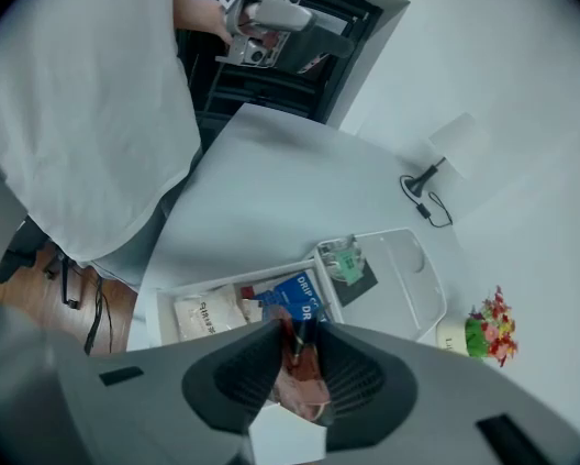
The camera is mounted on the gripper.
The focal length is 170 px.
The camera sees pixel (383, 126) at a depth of sixty-three centimetres.
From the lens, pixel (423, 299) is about twenty-three centimetres away.
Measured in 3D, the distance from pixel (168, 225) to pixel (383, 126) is eighty-nine centimetres.
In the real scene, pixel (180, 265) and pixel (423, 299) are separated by forty-two centimetres, point to point.
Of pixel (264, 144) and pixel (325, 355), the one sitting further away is pixel (264, 144).
